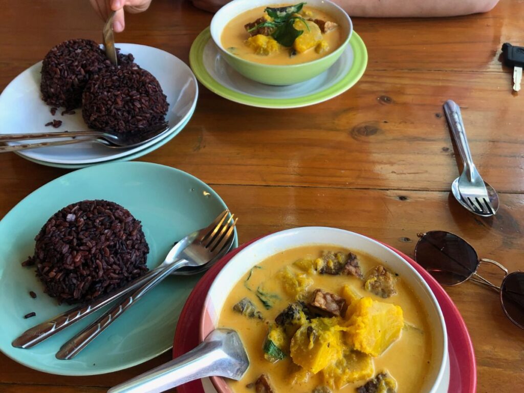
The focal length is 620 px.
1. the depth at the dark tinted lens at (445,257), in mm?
509
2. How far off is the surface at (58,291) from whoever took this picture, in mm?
477
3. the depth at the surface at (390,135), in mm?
632
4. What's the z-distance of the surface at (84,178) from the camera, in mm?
559
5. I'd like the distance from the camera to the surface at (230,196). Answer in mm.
576
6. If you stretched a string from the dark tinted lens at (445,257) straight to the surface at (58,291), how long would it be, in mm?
311
